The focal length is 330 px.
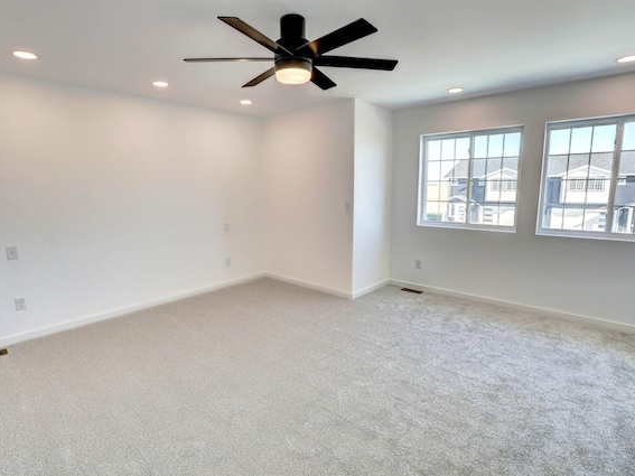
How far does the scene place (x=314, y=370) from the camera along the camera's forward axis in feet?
8.73

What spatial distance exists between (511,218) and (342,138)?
2207mm

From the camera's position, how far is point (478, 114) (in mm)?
4006

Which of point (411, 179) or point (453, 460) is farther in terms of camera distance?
point (411, 179)

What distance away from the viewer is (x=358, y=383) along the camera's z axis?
2490mm

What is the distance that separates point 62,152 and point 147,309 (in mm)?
1896

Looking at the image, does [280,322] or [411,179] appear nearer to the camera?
[280,322]

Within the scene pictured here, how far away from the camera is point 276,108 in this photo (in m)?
4.38

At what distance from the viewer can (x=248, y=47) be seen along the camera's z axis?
240 cm

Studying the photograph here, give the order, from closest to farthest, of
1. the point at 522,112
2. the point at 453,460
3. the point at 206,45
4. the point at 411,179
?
the point at 453,460 < the point at 206,45 < the point at 522,112 < the point at 411,179

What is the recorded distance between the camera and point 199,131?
428 cm

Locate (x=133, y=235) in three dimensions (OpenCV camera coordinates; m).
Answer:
(-2.14, -0.03, 3.78)

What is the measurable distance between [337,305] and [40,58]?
364cm

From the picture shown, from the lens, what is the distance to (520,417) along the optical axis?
7.13ft

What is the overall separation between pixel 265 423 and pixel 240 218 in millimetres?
3305

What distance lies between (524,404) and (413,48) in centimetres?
262

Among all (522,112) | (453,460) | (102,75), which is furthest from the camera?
(522,112)

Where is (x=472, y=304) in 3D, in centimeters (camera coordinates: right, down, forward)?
(187, 81, 416)

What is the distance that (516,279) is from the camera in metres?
3.95

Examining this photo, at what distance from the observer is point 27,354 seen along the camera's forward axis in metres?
2.83

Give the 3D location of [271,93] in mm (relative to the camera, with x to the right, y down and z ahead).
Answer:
(-511, -1585, 3644)

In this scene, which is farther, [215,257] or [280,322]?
[215,257]

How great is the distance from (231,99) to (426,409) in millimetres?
3628
